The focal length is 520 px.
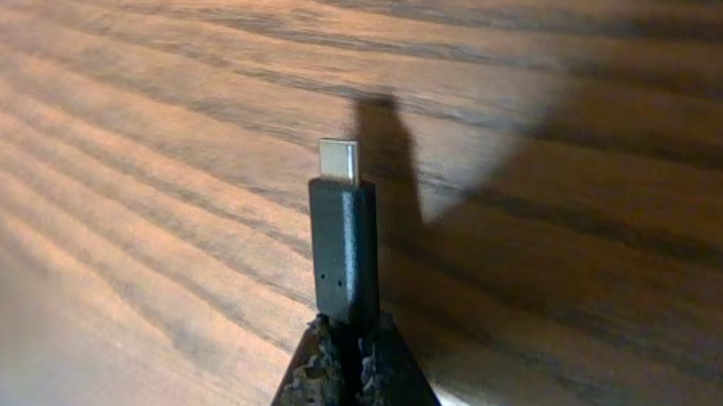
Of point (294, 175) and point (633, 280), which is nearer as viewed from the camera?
point (633, 280)

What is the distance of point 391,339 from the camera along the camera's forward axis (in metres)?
0.086

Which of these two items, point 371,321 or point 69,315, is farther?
point 69,315

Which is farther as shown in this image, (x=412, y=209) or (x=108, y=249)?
(x=108, y=249)

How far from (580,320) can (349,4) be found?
5.9cm

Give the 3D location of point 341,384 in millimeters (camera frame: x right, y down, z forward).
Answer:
(-3, 25, 72)

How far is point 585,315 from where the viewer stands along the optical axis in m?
0.077

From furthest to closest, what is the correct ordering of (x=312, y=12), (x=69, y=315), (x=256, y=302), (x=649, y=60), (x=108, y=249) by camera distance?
(x=69, y=315)
(x=108, y=249)
(x=256, y=302)
(x=312, y=12)
(x=649, y=60)

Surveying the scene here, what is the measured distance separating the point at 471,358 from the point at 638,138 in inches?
1.76

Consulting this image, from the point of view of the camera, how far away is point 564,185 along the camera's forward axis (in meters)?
0.073

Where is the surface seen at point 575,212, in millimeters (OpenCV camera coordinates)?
(29, 1, 73)

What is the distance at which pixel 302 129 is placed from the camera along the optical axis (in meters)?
0.094

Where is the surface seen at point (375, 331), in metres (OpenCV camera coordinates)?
(0.002, 0.022, 0.089)

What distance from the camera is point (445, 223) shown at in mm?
84

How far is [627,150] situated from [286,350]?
80 millimetres

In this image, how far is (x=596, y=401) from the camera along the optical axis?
80 millimetres

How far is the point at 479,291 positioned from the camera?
85 millimetres

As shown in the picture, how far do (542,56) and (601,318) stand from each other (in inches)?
1.48

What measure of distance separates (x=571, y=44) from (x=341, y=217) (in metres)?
0.040

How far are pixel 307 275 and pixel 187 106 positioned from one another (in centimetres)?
4.4

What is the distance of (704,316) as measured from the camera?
69 millimetres

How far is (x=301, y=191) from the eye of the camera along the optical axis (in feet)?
0.324

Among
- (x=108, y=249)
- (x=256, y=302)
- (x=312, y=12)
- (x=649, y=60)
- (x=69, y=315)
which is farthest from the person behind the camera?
(x=69, y=315)
